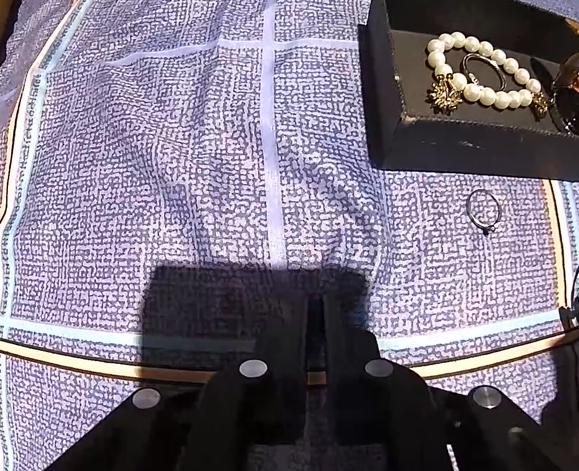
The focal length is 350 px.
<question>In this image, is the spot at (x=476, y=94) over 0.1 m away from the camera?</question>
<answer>Yes</answer>
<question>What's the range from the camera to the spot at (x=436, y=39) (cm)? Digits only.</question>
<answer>17</answer>
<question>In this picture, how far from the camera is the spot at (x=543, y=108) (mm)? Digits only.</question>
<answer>149</answer>
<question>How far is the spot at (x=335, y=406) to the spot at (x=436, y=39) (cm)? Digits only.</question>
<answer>20</answer>
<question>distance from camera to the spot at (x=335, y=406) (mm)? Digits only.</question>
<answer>73</answer>
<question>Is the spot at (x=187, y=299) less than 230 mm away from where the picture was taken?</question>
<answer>Yes</answer>
